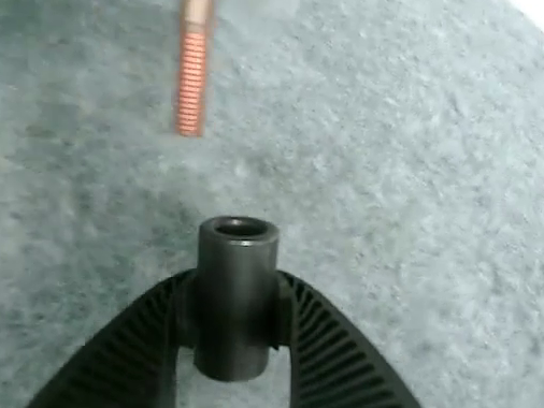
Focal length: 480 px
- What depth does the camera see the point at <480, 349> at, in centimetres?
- Roughly 21.7 cm.
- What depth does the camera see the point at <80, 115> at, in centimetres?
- Roughly 20.2 cm.
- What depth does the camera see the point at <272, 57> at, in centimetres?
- Roughly 26.3 cm.
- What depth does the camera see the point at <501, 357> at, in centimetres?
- Roughly 21.9 cm.
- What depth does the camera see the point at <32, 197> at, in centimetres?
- Roughly 17.8 cm.
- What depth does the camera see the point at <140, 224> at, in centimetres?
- Roughly 18.8 cm.
